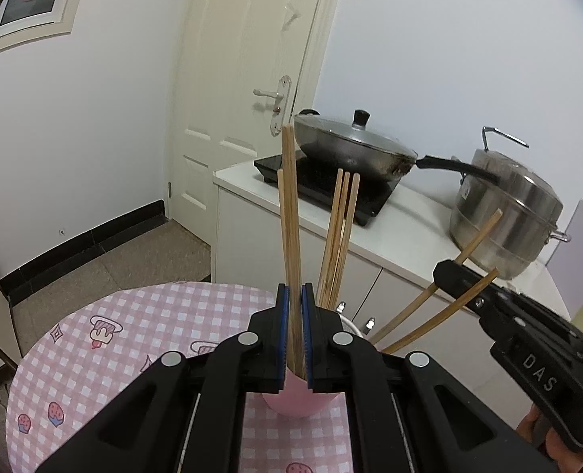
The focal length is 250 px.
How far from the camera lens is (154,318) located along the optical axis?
281mm

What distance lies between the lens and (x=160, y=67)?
106.6 centimetres

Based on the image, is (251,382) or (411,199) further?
(411,199)

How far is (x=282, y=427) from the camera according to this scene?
8.07 inches

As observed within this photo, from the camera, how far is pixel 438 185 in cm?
71.6

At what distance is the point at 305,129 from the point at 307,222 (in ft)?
0.721

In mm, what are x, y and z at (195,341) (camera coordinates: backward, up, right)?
(-273, -131, -119)

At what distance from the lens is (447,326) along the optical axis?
1.193 ft

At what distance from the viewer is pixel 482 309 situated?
3.74 inches

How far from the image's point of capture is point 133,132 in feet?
3.822

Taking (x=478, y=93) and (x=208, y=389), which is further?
(x=478, y=93)

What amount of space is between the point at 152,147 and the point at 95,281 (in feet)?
2.941

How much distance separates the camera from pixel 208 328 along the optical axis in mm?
293

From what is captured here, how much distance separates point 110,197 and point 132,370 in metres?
1.439

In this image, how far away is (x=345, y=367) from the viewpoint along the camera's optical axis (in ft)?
0.231

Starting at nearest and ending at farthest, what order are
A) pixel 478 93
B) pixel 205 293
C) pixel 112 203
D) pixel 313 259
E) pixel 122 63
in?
1. pixel 205 293
2. pixel 313 259
3. pixel 478 93
4. pixel 122 63
5. pixel 112 203

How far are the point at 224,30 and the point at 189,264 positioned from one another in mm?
1273

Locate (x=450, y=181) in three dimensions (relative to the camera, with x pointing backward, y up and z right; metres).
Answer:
(-0.690, 0.179, 0.528)

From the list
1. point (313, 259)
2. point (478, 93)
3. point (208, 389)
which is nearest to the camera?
point (208, 389)

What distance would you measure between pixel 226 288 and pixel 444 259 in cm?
40.9

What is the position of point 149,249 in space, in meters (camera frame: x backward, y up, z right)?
(-1.344, -0.088, -0.870)

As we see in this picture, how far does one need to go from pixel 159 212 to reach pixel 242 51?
48.82 inches

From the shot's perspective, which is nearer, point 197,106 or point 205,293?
point 205,293
